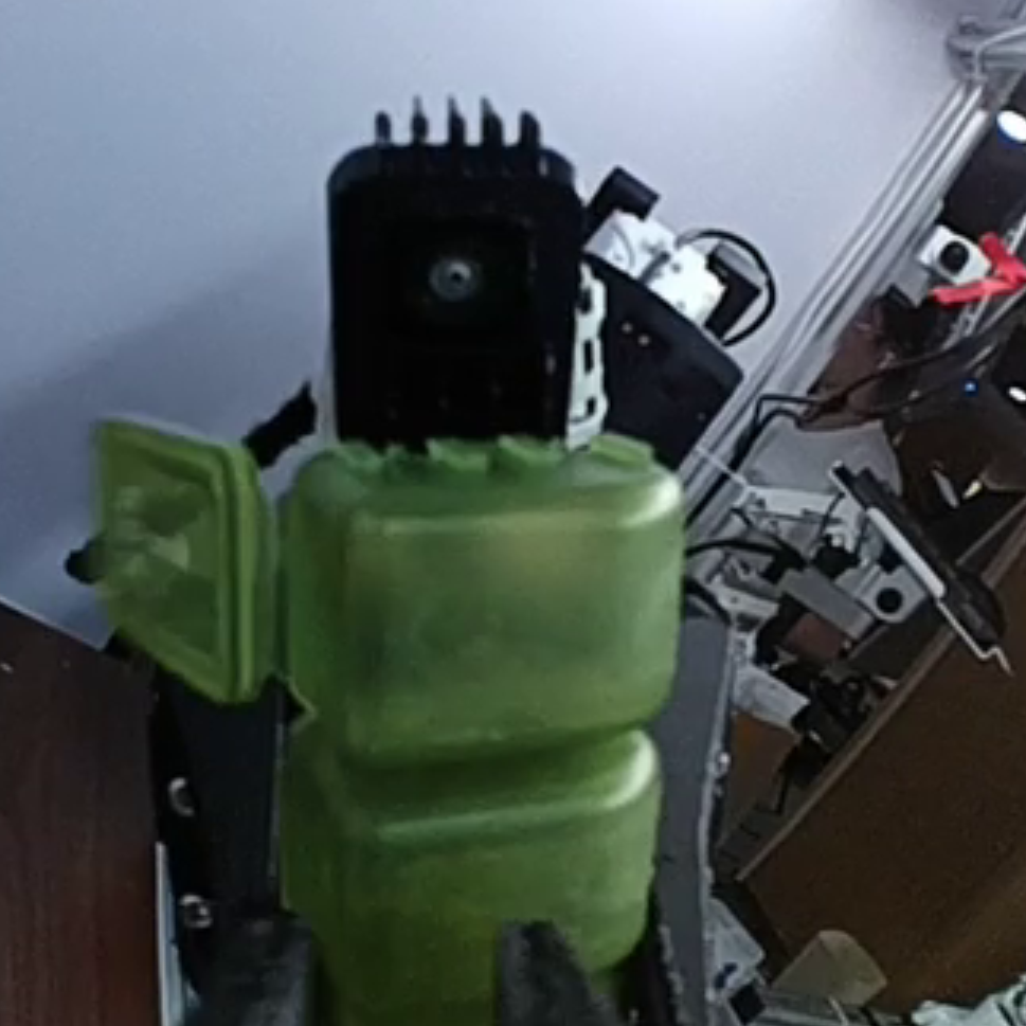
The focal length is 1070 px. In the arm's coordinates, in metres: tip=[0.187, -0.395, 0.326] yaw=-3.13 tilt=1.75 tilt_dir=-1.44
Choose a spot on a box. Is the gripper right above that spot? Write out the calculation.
Box: at (474, 706)
Going straight down, the gripper lands at: (403, 970)
Offset right in the picture ≈ -0.009 m (measured in the arm's xy plane; from this camera angle, the point appears right of the landing spot)
Offset up in the picture ≈ 0.007 m
Picture right, in the arm's axes = (cos(yaw), sin(yaw)) = (cos(-3.13), sin(-3.13)) = (-1.000, -0.012)
Picture up, in the arm's axes = (-sin(yaw), cos(yaw)) = (0.012, -1.000)
Move = offset right × picture right + offset up × picture up = -0.009 × (-1.000, -0.012) + 0.007 × (0.012, -1.000) = (0.009, -0.007) m
Target = tip + move = (0.187, -0.395) + (0.009, -0.007) = (0.196, -0.402) m
Length of the move = √(0.009² + (-0.007)²) = 0.011 m
Lined up (within 0.02 m)? 0.011 < 0.02, so yes
